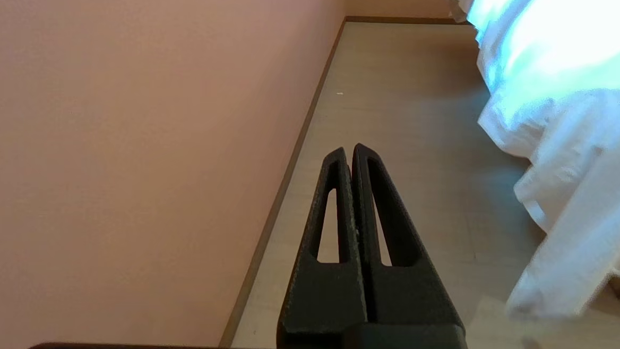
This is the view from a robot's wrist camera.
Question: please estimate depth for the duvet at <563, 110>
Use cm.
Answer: roughly 54.5 cm

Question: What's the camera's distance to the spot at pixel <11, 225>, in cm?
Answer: roughly 28.3 cm

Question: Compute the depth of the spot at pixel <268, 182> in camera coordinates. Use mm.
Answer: roughly 996 mm

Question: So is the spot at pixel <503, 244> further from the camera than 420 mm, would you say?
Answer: yes

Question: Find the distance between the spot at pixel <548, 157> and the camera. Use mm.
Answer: roughly 569 mm

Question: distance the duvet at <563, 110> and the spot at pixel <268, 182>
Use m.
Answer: roughly 0.705 m

